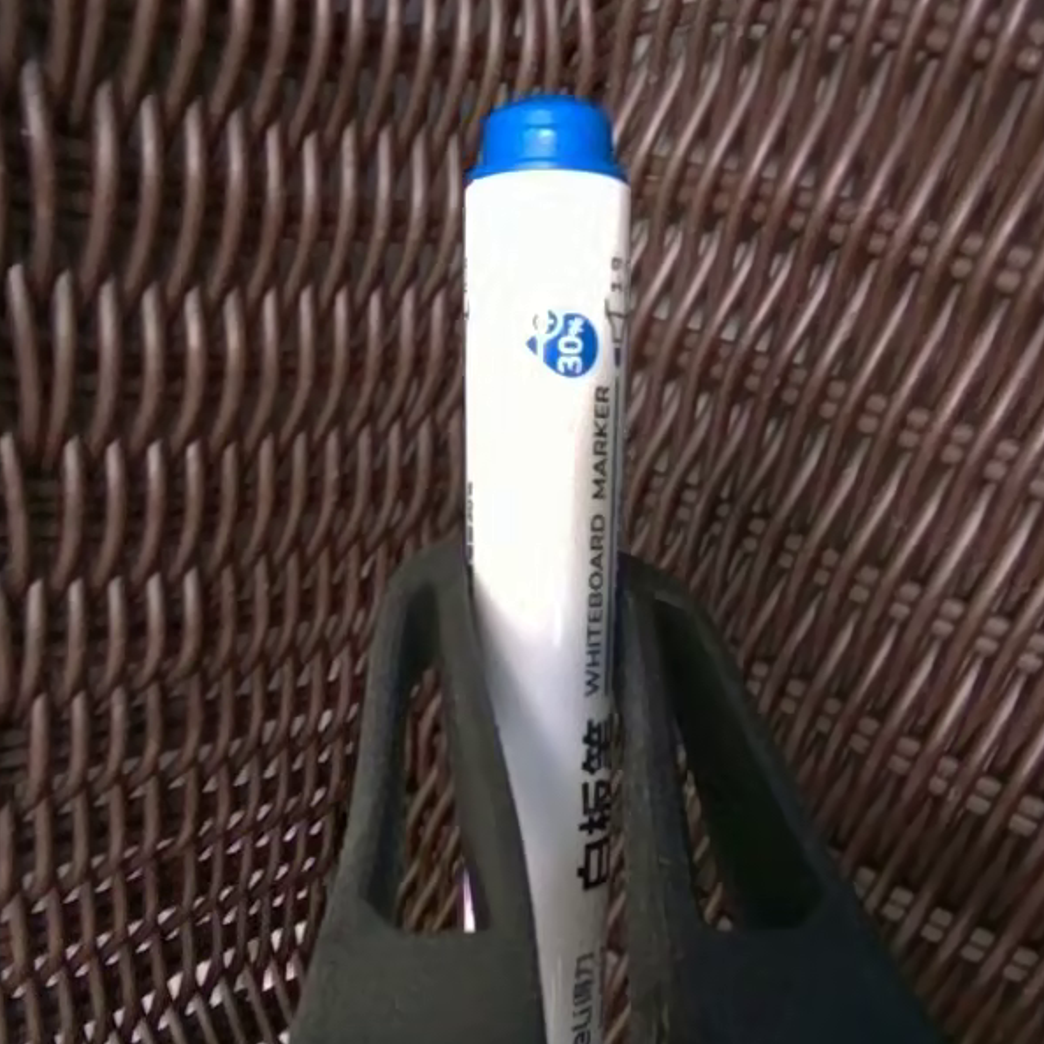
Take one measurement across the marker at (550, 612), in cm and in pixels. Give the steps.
Actual size ≈ 1.5 cm
Edges: (477, 612), (612, 612)
Apparent size = 612 - 477 = 135 px
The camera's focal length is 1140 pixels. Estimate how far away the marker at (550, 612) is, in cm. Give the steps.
Distance = focal length × actual size / apparent size = 1140 × 1.5 / 135 = 12.7 cm
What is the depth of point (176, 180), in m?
0.137
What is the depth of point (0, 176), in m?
0.122
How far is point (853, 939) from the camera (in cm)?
8.6
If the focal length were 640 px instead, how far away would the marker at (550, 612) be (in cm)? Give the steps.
Distance = focal length × actual size / apparent size = 640 × 1.5 / 135 = 7.1 cm
